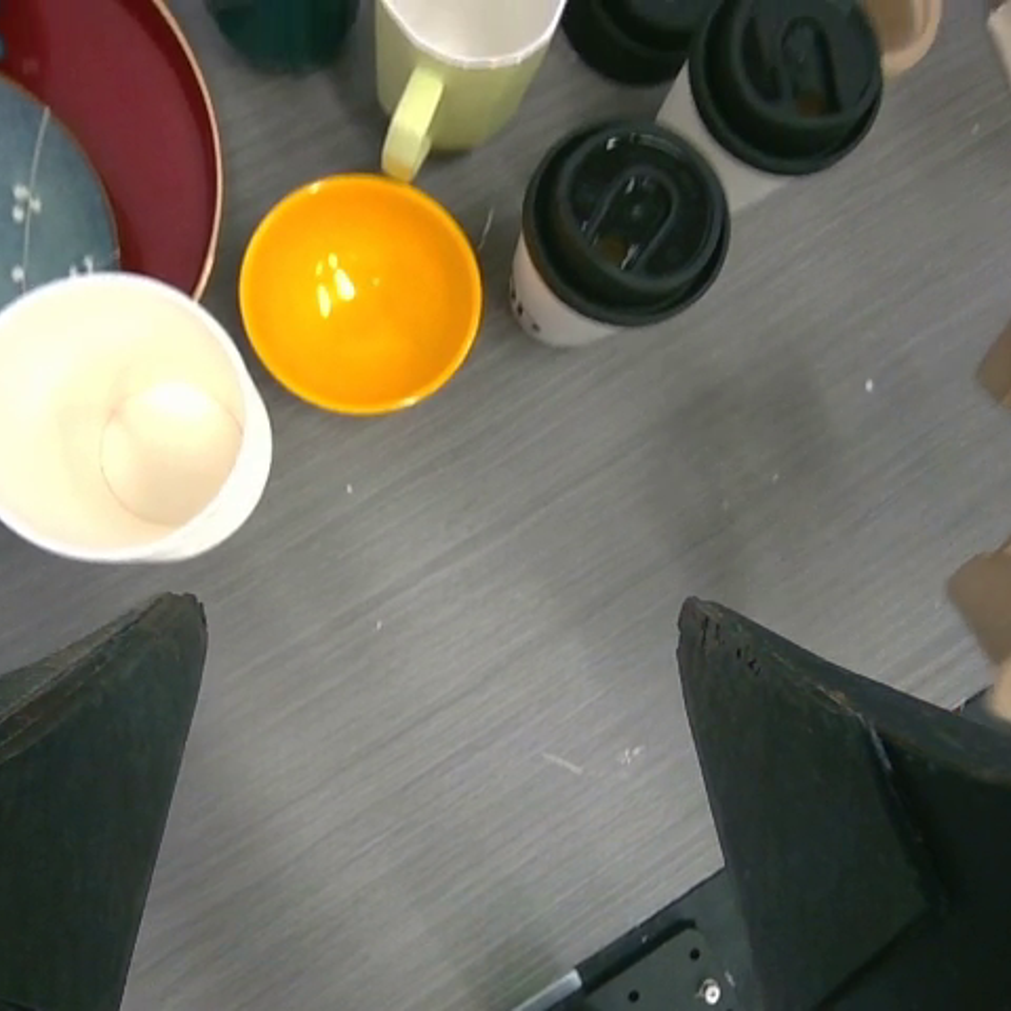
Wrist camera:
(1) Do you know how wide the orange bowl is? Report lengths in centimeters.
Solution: around 11.1cm
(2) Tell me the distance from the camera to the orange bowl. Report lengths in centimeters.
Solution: around 41.6cm
